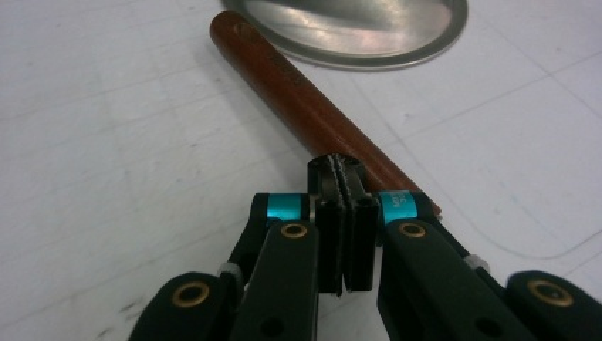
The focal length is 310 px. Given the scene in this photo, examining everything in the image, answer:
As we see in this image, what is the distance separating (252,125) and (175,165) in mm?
34

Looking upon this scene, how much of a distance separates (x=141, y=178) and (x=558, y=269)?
0.154 m

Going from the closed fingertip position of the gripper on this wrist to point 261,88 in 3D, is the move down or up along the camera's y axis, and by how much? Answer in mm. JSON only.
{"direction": "up", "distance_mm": 39}

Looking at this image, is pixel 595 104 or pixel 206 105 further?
pixel 595 104

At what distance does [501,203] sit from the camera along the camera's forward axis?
120 millimetres

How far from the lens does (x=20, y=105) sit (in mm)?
123

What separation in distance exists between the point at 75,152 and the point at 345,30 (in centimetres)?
13.0

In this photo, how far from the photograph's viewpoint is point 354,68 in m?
0.149

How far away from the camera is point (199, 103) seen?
0.131 m

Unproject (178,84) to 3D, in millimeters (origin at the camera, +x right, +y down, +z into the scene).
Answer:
(-54, -38, 135)

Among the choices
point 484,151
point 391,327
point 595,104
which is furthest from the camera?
point 595,104

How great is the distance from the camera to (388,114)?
137mm

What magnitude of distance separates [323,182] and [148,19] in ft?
0.442

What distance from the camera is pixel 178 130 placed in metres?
0.124

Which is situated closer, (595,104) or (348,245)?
(348,245)

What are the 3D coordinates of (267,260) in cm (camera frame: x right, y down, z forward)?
(-0.6, 1.8, 6.0)

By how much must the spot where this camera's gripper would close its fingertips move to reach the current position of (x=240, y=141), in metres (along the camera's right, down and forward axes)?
(-0.033, -0.018, 0.011)

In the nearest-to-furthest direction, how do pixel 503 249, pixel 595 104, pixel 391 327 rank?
1. pixel 391 327
2. pixel 503 249
3. pixel 595 104

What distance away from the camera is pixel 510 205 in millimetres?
120

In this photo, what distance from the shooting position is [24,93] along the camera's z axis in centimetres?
12.6

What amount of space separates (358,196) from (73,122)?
11.6 centimetres

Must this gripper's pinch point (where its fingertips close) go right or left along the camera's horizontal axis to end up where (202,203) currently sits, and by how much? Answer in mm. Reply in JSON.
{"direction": "left", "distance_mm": 44}

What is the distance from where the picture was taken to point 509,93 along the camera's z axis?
151 millimetres

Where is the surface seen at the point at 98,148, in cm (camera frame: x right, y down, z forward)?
(-7.7, -0.8, 11.7)

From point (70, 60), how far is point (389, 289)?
0.524 ft

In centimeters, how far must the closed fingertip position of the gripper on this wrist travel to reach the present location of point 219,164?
4.1

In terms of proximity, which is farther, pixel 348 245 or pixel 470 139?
pixel 470 139
